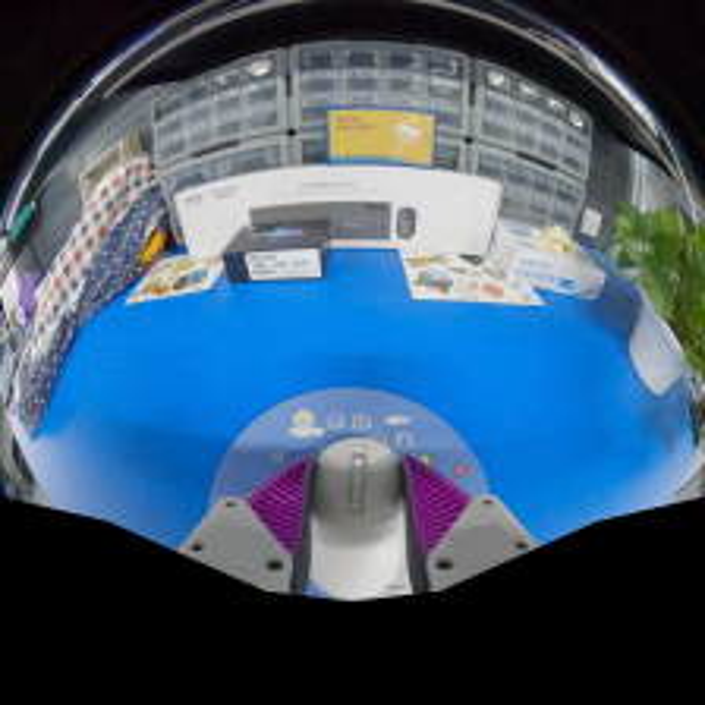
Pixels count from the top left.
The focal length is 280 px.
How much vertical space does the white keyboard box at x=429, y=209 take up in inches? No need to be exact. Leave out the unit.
5
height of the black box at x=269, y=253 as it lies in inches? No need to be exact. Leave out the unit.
2
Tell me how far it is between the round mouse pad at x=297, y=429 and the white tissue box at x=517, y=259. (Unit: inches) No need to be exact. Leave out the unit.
14
